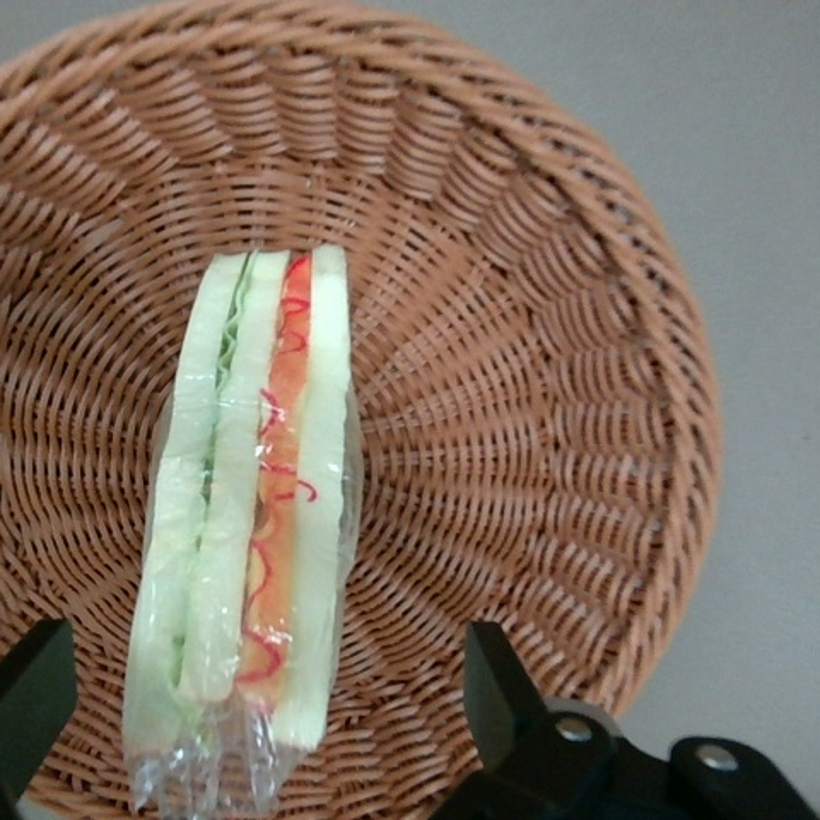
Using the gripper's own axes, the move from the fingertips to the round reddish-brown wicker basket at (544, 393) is 9.7 centimeters to the right, 4.6 centimeters up and 9.8 centimeters forward.
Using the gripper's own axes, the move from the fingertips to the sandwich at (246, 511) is 0.7 centimeters to the left, 2.8 centimeters up and 1.0 centimeters forward.
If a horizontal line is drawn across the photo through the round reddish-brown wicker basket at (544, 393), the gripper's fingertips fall below it.
